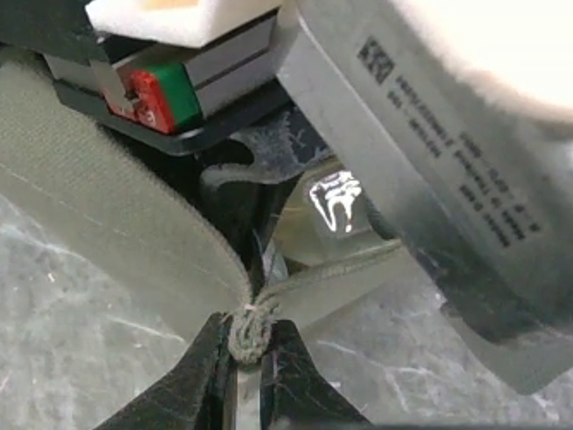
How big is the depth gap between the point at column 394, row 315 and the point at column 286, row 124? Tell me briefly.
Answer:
Depth difference is 0.331 m.
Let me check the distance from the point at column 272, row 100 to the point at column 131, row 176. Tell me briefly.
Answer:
Just about 0.056 m.
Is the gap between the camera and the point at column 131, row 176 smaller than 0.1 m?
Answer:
no
